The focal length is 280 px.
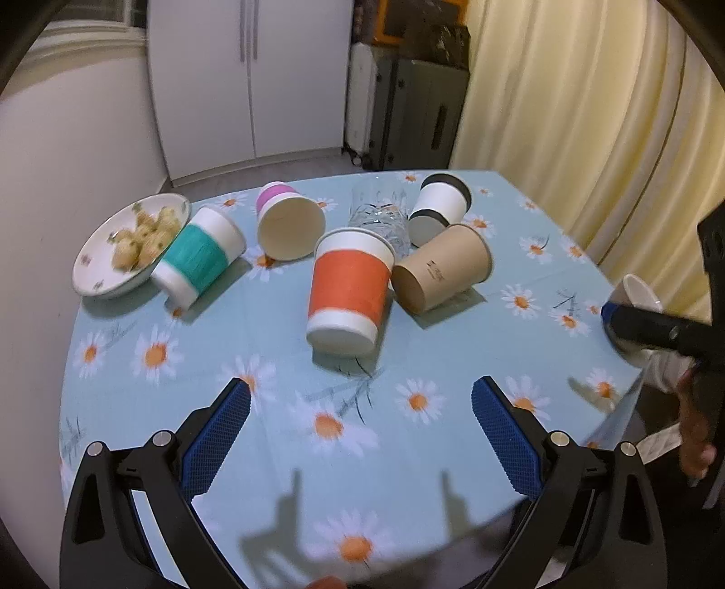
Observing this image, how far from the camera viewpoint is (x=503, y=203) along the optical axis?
44.7 centimetres

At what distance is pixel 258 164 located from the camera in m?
1.351

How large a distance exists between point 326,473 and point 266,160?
1.575 m

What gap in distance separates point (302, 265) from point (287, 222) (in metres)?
0.053

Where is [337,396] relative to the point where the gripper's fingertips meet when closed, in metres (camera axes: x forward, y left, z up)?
(0.084, 0.021, -0.039)

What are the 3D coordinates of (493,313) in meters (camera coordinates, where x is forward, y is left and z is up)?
(0.281, -0.141, -0.011)

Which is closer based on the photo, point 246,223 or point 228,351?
point 228,351

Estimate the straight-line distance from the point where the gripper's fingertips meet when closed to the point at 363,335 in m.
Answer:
0.070

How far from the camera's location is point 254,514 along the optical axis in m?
0.147

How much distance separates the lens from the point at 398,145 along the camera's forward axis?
3.426 ft

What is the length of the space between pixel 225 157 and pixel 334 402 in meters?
1.520

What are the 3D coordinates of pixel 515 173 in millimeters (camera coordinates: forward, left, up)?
(960, -635, 543)

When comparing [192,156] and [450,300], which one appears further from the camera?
[192,156]

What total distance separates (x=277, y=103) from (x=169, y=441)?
5.039 ft

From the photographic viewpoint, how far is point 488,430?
9.1 cm

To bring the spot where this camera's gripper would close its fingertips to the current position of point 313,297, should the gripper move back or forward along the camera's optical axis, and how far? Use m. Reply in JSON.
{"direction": "forward", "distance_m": 0.085}

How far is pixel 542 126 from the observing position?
2.418 ft

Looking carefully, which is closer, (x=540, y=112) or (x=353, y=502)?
(x=353, y=502)

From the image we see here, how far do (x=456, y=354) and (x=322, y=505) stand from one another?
0.173 metres

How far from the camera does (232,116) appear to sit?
1.064m

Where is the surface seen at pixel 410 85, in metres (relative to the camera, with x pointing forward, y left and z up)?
(0.833, -0.181, 0.845)

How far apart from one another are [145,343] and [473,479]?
1.068 feet

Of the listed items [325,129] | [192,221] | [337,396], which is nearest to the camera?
[337,396]

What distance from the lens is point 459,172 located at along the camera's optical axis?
50.4 cm

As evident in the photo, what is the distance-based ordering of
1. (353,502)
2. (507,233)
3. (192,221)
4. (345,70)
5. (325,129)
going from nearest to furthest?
(353,502), (192,221), (507,233), (345,70), (325,129)

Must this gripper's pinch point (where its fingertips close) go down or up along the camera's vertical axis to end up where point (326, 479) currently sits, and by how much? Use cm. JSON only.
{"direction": "down", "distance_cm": 9.2}

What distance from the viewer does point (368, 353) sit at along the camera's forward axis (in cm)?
24.2
